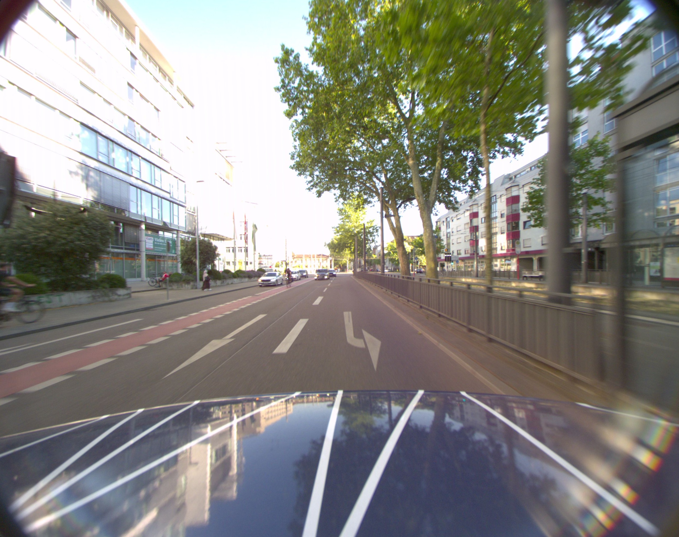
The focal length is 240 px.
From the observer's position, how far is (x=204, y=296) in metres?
15.7

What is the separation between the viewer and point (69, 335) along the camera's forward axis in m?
7.03

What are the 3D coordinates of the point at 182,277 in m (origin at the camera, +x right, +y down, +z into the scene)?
(-12.97, 0.49, 19.51)

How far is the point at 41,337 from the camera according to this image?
22.4ft

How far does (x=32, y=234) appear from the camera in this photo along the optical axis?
948cm

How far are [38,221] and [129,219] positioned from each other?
578 inches

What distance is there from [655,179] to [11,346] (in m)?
41.1

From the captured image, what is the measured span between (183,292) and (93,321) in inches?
382

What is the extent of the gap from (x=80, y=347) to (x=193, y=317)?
3452 millimetres

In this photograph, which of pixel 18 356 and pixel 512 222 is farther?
pixel 512 222

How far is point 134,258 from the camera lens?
26.3m

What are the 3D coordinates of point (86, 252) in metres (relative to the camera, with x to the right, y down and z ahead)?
(-11.33, -0.84, 10.60)

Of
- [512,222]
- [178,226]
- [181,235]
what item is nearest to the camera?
[178,226]

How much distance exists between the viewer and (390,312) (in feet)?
28.0

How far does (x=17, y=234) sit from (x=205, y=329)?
9.72 meters

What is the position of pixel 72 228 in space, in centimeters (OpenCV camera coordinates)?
(-1184, -187, 1052)

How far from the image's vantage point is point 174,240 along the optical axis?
96.2 feet

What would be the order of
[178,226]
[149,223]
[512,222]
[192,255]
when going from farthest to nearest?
[512,222] → [178,226] → [149,223] → [192,255]

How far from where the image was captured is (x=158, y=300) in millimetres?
13508

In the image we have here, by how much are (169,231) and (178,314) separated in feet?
84.2

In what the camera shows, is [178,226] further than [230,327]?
Yes

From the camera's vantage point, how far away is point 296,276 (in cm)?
3443

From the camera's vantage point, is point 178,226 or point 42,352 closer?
point 42,352
